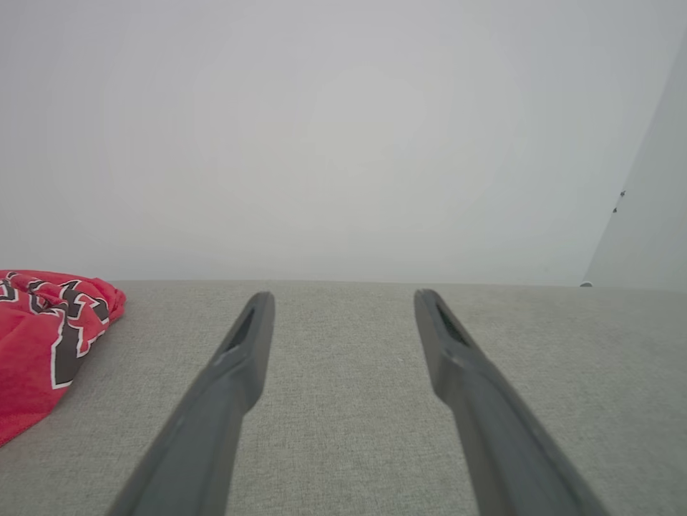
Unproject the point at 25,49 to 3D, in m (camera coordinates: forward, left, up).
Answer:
(0.420, 0.408, 0.266)

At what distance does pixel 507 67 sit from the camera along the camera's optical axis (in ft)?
1.75

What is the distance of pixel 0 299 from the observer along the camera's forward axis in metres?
0.25

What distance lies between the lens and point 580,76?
1.832ft

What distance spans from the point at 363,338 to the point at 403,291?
11.6 cm

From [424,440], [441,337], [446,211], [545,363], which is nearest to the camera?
[441,337]

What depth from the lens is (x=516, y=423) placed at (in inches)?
2.45

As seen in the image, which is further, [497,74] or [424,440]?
[497,74]

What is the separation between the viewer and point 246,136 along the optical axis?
511mm

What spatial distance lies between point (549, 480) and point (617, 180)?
81.1cm

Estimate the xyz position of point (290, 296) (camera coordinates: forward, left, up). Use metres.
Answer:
(0.419, 0.063, -0.045)

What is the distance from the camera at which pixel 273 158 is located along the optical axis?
0.53 metres

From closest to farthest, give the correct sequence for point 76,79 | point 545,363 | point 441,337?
point 441,337 < point 545,363 < point 76,79

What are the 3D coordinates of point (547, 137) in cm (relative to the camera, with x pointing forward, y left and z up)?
(60.0, -35.6, 21.0)

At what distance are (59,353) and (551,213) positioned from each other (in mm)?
755

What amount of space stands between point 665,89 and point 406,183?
0.49 meters

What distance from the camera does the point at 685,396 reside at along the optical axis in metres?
0.31

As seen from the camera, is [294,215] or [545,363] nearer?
[545,363]

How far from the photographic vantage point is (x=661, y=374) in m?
0.34

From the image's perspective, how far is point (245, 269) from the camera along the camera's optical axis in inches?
23.48

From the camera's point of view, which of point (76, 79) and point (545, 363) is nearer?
point (545, 363)

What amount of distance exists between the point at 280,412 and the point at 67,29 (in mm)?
529

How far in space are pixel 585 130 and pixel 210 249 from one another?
682 mm
